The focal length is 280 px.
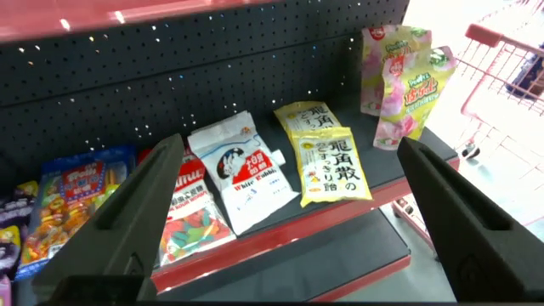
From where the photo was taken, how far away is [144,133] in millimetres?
601

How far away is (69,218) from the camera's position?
47.6 cm

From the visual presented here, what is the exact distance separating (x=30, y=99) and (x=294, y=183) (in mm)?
491

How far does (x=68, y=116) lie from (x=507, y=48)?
866 mm

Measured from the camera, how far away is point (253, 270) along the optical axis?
82.8 cm

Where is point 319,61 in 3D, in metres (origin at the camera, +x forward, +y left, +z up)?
(0.651, -0.109, 0.229)

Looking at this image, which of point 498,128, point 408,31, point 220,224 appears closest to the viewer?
point 220,224

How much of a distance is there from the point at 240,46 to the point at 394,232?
74.2 centimetres

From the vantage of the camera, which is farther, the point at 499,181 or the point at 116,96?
the point at 499,181

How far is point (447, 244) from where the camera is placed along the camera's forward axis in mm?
95

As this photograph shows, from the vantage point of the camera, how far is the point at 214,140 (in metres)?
0.564

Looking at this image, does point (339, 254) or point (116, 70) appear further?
point (339, 254)

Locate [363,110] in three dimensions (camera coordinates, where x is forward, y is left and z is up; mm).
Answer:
(692, -226, 123)

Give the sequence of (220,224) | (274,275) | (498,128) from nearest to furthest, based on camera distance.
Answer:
(220,224) → (274,275) → (498,128)

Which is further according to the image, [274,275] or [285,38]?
[274,275]

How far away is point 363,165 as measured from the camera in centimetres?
58.9

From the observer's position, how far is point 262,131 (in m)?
0.653

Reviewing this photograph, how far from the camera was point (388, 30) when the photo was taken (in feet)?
2.008

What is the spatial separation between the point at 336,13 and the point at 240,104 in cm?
28.6

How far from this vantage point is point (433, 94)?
22.02 inches

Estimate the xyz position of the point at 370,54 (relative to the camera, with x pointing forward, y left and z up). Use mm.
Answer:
(620, -218, 234)

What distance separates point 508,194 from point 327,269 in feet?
2.845

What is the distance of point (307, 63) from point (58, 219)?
1.891 ft
